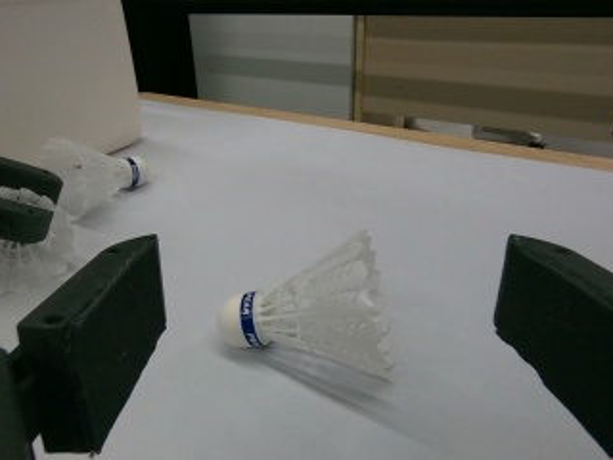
depth from camera for point (104,173)
Answer in metres. Digits only.
=> 0.324
depth from camera for point (529,432)
Answer in metres. Digits only.
=> 0.162
depth from camera for point (152,227)
Answer in metres. Digits only.
=> 0.301
depth from camera for point (612,351)
Answer in metres. Digits only.
=> 0.070
depth from camera for point (267,244)
Answer in metres. Digits only.
=> 0.278
depth from camera for point (317,376)
Answer in metres. Digits only.
=> 0.186
I'd like the distance from the camera to point (248,432). Answer in metres. Digits only.
=> 0.164
Using depth, how far is point (104,173) from point (152,227)? Answer in metres. Digits only.
=> 0.067
